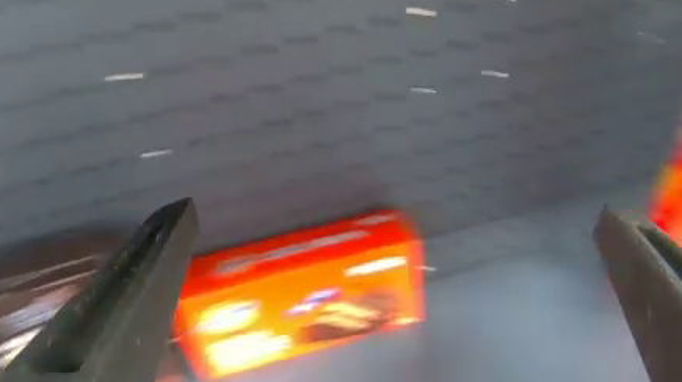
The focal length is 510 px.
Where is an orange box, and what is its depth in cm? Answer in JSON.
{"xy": [295, 293], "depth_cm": 36.8}
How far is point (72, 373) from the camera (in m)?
0.07
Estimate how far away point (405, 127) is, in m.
0.37
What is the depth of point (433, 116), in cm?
37.1
